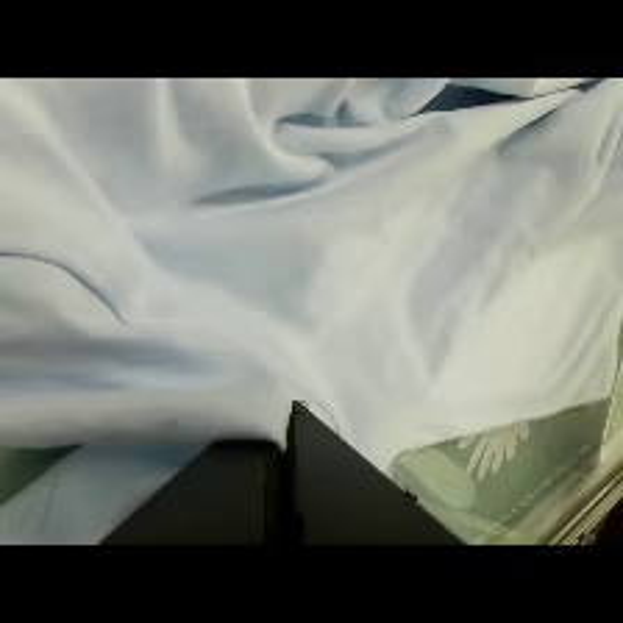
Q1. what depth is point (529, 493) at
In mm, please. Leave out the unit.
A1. 519

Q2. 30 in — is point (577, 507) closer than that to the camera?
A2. yes

